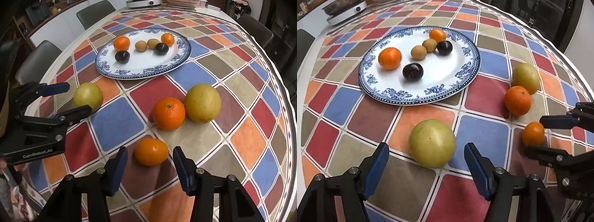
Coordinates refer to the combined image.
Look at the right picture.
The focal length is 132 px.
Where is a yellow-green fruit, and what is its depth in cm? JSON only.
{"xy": [432, 143], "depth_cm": 11.0}
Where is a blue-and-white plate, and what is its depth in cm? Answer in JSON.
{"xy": [445, 91], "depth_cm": 16.8}
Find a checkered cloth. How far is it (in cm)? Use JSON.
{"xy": [484, 132], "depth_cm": 15.0}
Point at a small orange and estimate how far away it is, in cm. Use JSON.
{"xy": [533, 133], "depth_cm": 11.4}
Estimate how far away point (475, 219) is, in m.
0.100
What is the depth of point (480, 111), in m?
0.164
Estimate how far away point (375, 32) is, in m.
0.311
